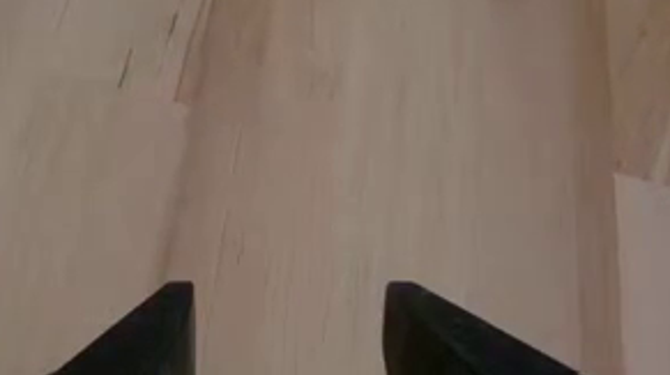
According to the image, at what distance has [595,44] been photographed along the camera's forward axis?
0.902 feet

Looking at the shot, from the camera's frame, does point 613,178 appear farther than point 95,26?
Yes

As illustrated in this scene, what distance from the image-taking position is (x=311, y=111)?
0.228 meters

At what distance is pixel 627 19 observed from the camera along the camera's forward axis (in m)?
0.284

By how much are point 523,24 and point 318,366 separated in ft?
0.467

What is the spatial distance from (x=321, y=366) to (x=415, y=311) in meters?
0.109

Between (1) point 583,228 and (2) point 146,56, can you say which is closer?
(2) point 146,56

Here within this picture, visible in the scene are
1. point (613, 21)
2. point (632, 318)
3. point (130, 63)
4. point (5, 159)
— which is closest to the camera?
point (5, 159)

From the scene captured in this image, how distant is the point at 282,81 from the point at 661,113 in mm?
134

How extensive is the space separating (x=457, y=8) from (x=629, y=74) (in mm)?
65

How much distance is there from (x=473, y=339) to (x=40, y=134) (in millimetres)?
151

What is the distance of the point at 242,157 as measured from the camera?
215mm

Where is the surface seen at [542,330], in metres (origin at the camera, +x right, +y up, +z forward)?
(0.059, -0.041, 0.225)

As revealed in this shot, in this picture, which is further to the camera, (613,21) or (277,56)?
(613,21)

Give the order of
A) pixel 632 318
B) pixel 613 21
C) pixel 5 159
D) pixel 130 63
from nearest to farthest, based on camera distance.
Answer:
pixel 5 159 → pixel 130 63 → pixel 632 318 → pixel 613 21

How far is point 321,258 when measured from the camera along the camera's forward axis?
211mm

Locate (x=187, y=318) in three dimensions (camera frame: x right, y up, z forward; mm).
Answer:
(-19, -17, 94)

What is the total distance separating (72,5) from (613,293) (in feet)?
0.606

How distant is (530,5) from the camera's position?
27.2 cm

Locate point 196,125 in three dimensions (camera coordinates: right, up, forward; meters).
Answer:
(-0.041, 0.018, 0.215)

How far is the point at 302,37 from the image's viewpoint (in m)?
0.238

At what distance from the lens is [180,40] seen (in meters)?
0.224

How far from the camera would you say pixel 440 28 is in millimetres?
256
